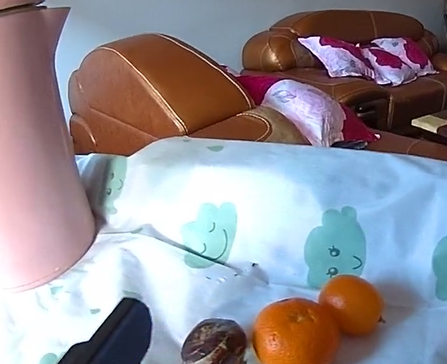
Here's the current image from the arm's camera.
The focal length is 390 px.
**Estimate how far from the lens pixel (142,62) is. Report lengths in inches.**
46.4 in

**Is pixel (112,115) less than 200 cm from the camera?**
yep

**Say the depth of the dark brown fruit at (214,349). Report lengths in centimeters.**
18.1 cm

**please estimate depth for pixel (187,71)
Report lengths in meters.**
1.169 m

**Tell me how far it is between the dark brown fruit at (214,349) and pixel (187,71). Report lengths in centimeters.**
108.2 cm

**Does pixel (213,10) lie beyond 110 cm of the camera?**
yep

